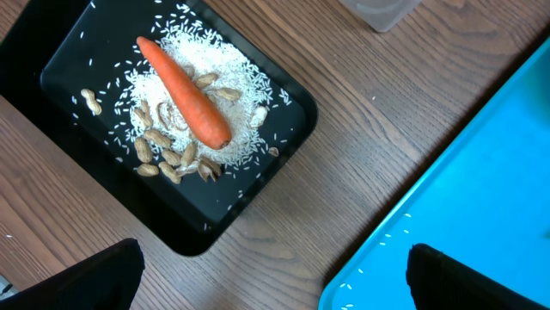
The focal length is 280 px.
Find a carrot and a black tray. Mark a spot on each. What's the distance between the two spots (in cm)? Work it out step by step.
Carrot: at (207, 123), depth ~ 23.8 cm
Black tray: at (46, 72), depth ~ 28.8 cm
Difference in the image plane ~ 19.1 cm
Depth difference = 28.8 - 23.8 = 5.0 cm
Distance = sqrt(difference in the image plane**2 + depth difference**2) = sqrt(19.1**2 + 5.0**2) = 19.7 cm
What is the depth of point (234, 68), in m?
0.265
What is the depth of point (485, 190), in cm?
25.4
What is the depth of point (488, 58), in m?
0.248
